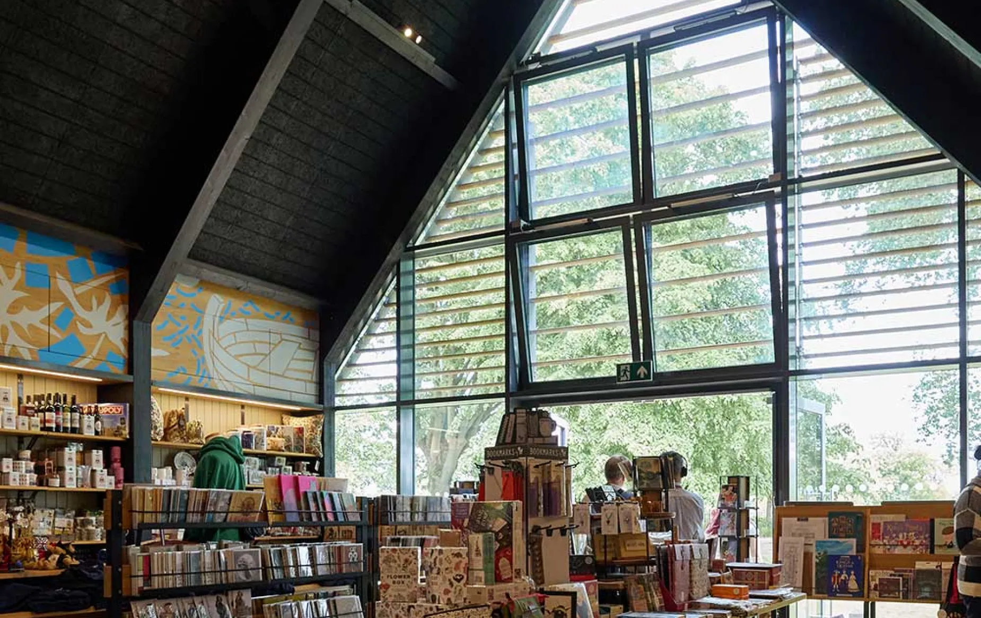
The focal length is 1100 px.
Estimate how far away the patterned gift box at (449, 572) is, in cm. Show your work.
Opposite edges: (447, 547), (447, 605)
Actual size ≈ 24.6 cm
Size in pixels = 605 - 547 = 58 px
Distance = focal length · actual size / size in pixels = 1100 · 24.6 / 58 = 466.6 cm
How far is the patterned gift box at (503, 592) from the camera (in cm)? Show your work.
Opposite edges: (464, 595), (533, 590)
Actual size ≈ 28.8 cm
Size in pixels = √((533 - 464)² + (595 - 590)²) = 69 px
Distance = focal length · actual size / size in pixels = 1100 · 28.8 / 69 = 459.1 cm
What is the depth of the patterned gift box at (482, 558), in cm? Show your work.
Opposite edges: (481, 532), (481, 585)
Actual size ≈ 22.0 cm
Size in pixels = 585 - 532 = 53 px
Distance = focal length · actual size / size in pixels = 1100 · 22.0 / 53 = 456.6 cm
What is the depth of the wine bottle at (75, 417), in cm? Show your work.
Opposite edges: (74, 395), (75, 433)
Actual size ≈ 30.3 cm
Size in pixels = √((75 - 74)² + (433 - 395)²) = 38 px
Distance = focal length · actual size / size in pixels = 1100 · 30.3 / 38 = 877.1 cm
